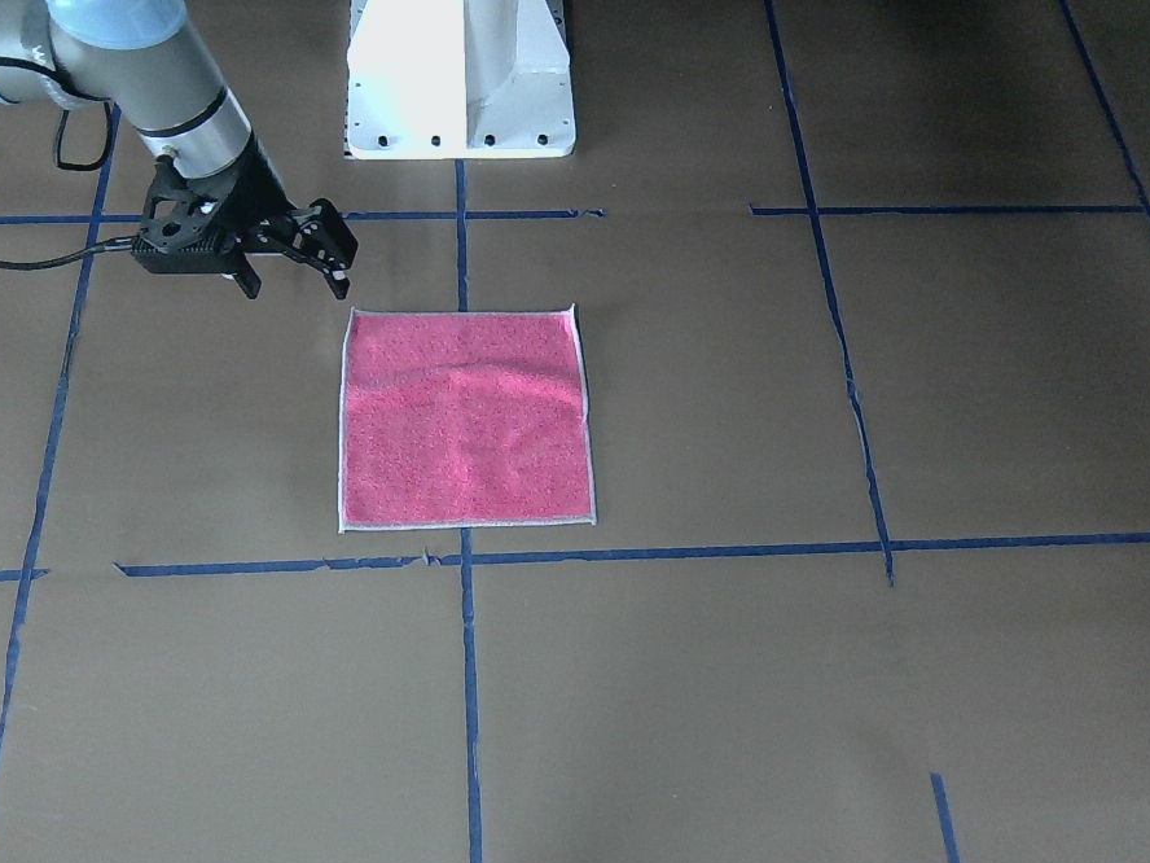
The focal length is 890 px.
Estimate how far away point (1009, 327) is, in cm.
96.8
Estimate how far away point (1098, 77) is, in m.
1.130
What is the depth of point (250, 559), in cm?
82.5
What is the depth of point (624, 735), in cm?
77.8
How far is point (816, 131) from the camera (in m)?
1.067
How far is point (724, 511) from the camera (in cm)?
86.7
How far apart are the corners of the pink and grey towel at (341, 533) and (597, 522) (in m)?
0.243
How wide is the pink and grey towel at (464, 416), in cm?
24.6
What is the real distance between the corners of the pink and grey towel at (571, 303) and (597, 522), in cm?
24.6
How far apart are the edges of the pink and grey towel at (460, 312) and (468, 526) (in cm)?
23.2
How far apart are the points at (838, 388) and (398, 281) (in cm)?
47.7
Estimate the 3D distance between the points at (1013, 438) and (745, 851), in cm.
49.9
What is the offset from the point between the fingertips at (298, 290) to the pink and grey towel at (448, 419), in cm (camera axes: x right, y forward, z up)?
13.7, 4.6, -11.9
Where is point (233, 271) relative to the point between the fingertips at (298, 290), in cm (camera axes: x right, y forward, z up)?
-5.0, -3.2, 1.2
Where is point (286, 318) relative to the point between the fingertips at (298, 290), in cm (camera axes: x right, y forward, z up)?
-3.6, 9.2, -1.2
